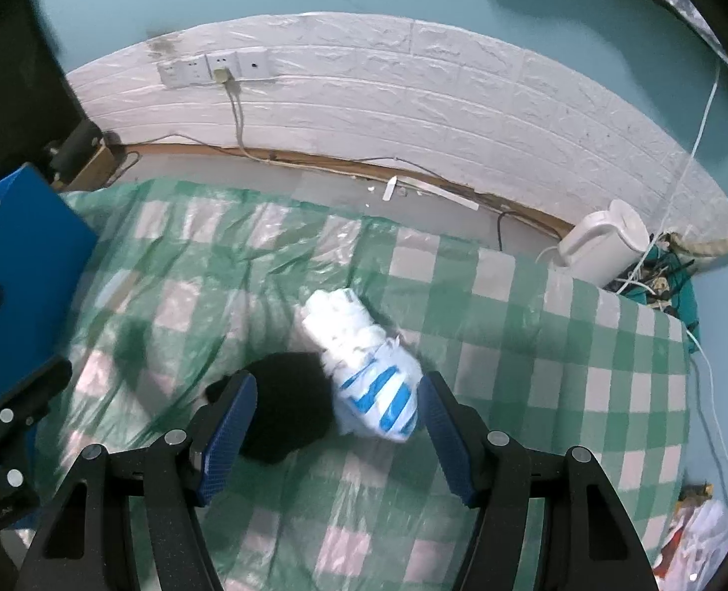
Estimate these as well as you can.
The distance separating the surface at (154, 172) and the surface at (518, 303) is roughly 100.5 cm.
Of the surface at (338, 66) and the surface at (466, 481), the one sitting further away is the surface at (338, 66).
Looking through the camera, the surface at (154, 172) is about 73.8 cm away.
